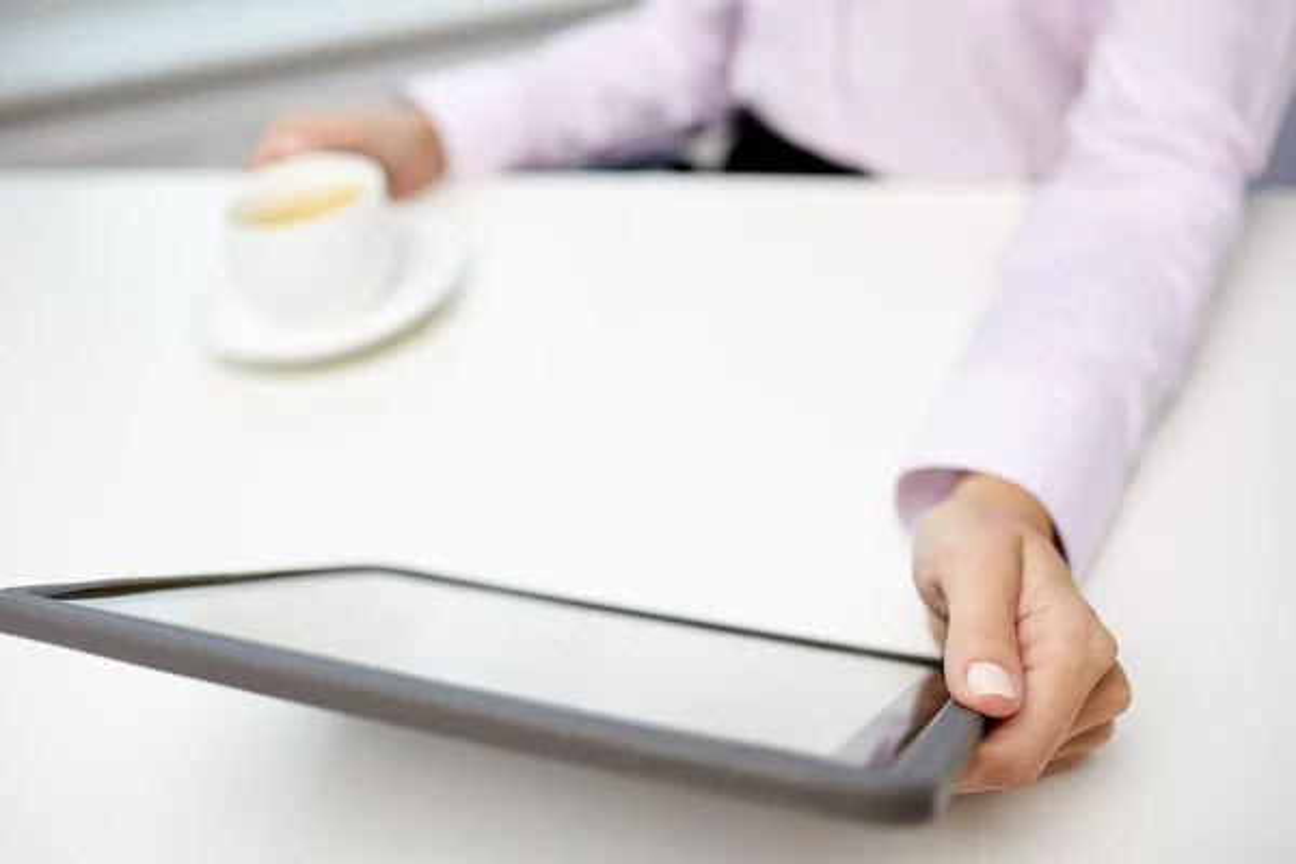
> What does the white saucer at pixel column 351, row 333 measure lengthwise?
~14.0 cm
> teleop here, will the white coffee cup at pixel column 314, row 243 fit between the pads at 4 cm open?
no
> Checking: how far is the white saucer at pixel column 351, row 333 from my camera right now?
~100.2 cm
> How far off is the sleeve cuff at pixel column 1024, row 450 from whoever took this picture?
~79.5 cm
